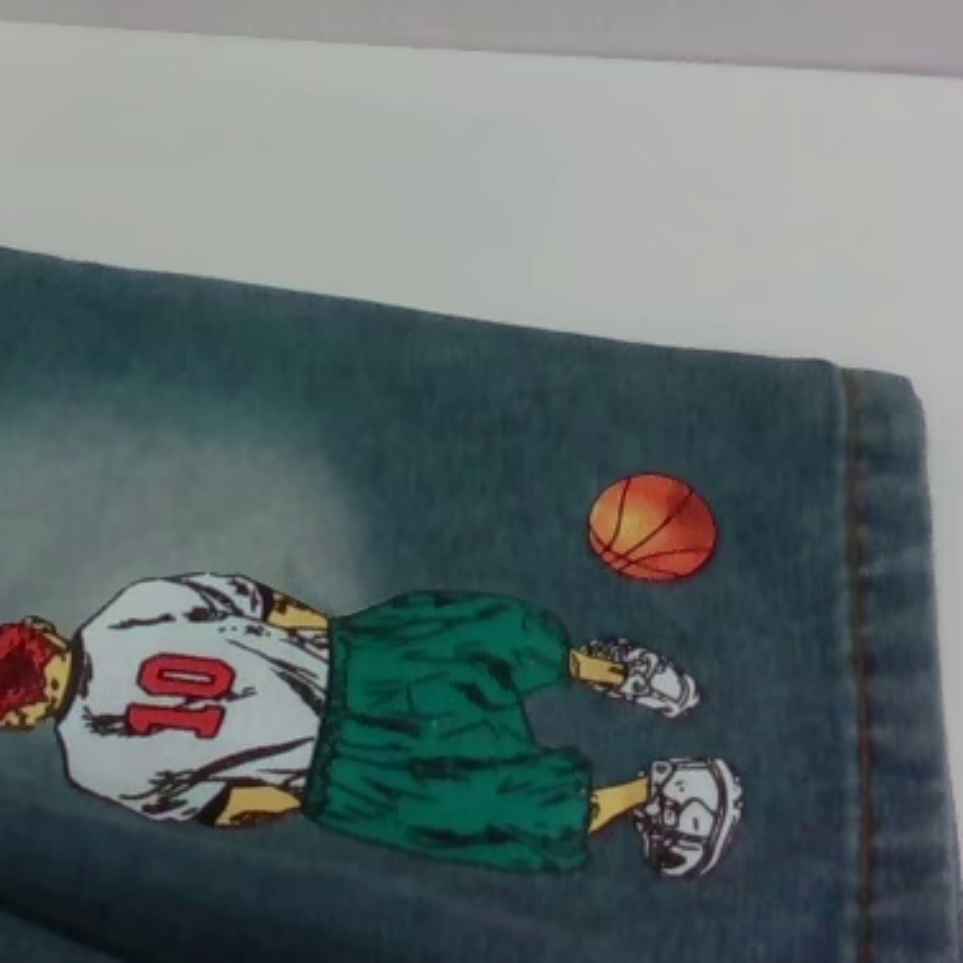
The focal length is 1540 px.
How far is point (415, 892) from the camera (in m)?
0.296
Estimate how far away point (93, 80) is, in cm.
47.6
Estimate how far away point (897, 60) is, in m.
0.428
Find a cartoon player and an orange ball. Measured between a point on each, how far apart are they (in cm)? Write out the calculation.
Cartoon player: at (208, 703), depth ≈ 33.2 cm
Orange ball: at (650, 532), depth ≈ 34.2 cm
Gap in the image plane ≈ 10.3 cm
Depth gap = 34.2 − 33.2 = 1.0 cm
Total distance = √(gap in the image plane² + depth gap²) = √(10.3² + 1.0²) = 10.3 cm
